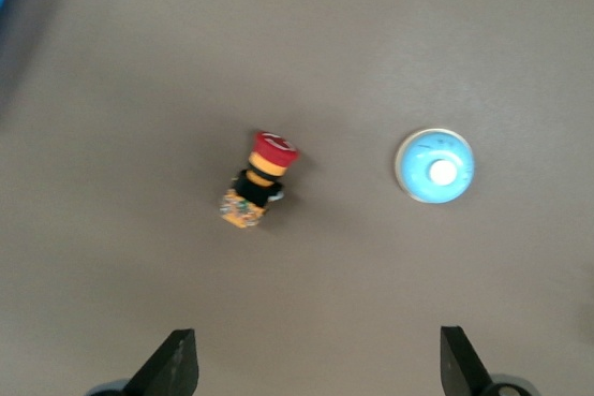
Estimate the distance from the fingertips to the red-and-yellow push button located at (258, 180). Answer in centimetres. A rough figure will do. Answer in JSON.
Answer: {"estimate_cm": 19}
